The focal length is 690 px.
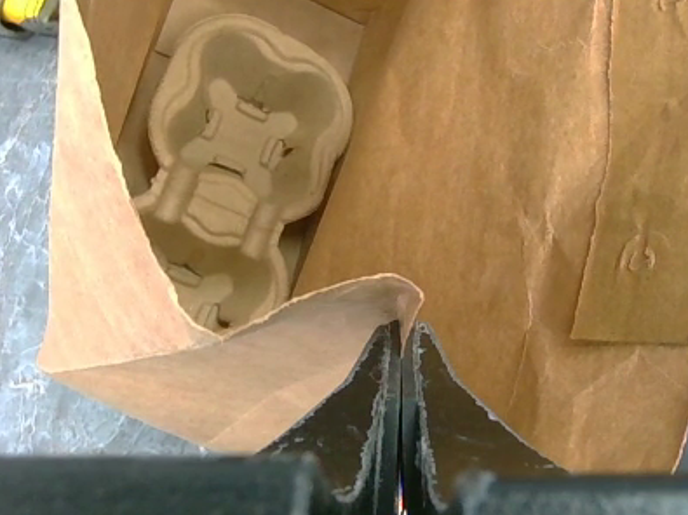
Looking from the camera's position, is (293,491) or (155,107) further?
(155,107)

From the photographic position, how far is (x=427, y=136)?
27.9 centimetres

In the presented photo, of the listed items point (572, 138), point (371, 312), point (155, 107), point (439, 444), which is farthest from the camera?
point (155, 107)

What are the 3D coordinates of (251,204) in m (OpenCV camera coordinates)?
(-0.049, -0.029, 0.378)

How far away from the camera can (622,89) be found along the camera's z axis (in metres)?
0.181

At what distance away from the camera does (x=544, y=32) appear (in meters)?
0.221

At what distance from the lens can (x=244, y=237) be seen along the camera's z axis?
0.374 metres

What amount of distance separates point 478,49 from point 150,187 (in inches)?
7.52

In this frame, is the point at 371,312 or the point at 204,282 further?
the point at 204,282

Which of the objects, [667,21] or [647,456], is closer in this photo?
[647,456]

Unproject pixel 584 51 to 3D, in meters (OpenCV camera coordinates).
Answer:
(0.072, -0.062, 0.199)

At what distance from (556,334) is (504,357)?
21 millimetres

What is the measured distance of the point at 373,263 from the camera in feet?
0.979

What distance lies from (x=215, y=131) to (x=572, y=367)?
0.858 feet

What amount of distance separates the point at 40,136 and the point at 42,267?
0.094 meters

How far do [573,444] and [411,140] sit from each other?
0.534ft

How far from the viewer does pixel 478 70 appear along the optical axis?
0.256 metres

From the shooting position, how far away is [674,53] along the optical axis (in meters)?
0.169

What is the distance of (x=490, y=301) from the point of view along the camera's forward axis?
21.3 centimetres

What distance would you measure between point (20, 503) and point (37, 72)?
52.5 centimetres

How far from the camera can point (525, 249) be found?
20.2 cm

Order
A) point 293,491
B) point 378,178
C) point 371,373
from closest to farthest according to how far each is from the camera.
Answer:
point 293,491 → point 371,373 → point 378,178

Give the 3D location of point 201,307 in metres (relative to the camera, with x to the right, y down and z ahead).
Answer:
(-0.078, 0.027, 0.385)
